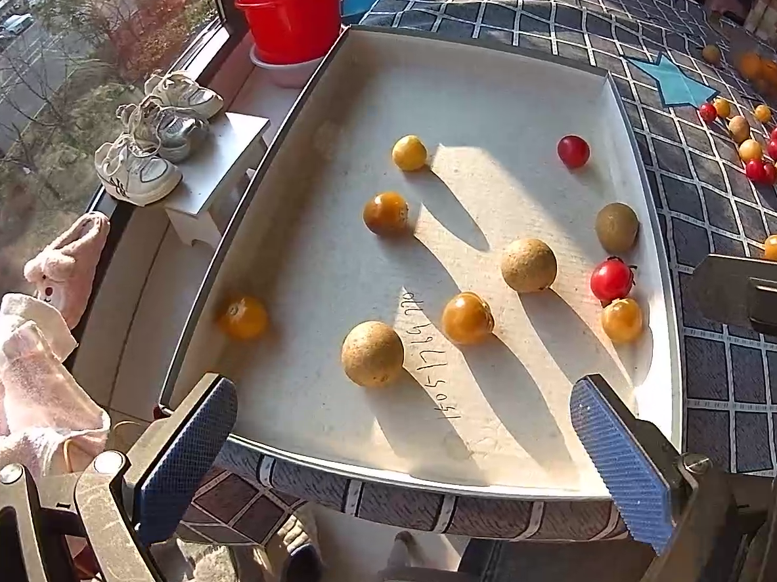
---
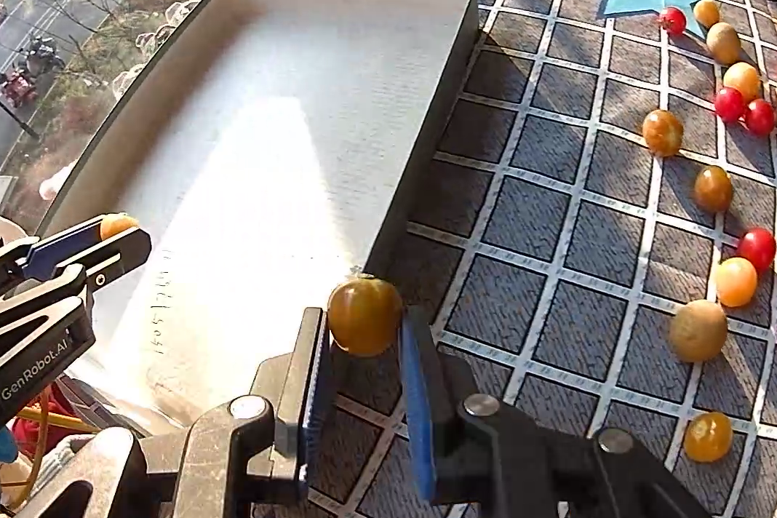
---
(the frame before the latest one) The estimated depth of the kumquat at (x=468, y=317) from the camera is 7 in.
